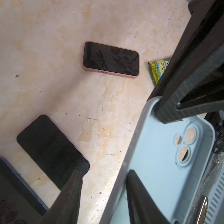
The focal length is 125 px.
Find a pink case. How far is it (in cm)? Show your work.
Position in the image: (110, 59)
Edges: (81, 54), (139, 64)
Size in pixels = sqrt((139 - 81)^2 + (64 - 54)^2) = 59 px
Real size ≈ 15.0 cm
Distance from the camera = focal length * real size / size in pixels = 125 * 15.0 / 59 = 31.8 cm
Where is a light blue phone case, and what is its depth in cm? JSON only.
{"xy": [159, 155], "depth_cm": 10.6}
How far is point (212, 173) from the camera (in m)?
0.315
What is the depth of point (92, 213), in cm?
24.9
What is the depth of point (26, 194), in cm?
22.9
